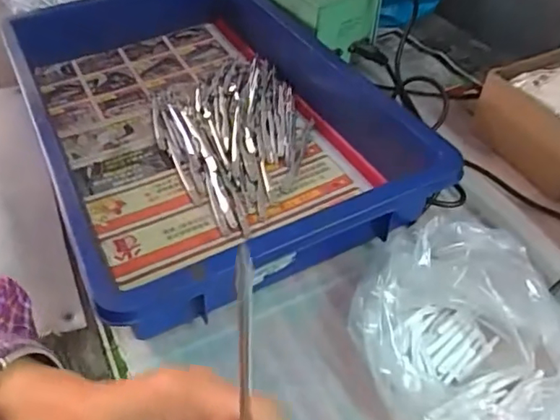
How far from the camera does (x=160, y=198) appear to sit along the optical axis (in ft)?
1.583

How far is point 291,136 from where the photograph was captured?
539mm

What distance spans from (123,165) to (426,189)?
27.6 cm

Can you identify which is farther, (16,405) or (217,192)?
(217,192)

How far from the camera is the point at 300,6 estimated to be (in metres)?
0.565

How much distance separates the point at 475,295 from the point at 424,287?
1.35 inches

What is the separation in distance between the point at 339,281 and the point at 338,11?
0.966 ft

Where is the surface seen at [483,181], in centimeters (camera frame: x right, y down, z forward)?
(17.4, -2.7, 48.9)

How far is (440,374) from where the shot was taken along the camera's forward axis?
15.02 inches

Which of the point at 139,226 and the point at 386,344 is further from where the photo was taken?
the point at 139,226

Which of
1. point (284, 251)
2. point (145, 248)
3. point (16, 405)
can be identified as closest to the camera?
point (16, 405)

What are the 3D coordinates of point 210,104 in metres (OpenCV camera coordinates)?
(-0.074, -0.114, 0.563)

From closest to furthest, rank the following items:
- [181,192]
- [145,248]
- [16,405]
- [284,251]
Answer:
1. [16,405]
2. [284,251]
3. [145,248]
4. [181,192]

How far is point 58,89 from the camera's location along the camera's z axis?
1.922 feet

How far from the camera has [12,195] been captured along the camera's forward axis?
474mm

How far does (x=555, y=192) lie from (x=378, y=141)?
6.06 inches

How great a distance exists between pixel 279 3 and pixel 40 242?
36.7cm

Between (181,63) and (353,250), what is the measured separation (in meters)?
0.326

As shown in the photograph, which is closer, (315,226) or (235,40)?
(315,226)

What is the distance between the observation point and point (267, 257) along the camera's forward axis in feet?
1.203

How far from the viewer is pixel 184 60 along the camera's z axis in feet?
2.086

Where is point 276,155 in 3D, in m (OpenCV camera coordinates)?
(-0.004, -0.053, 0.519)

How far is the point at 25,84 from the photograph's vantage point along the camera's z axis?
492 millimetres
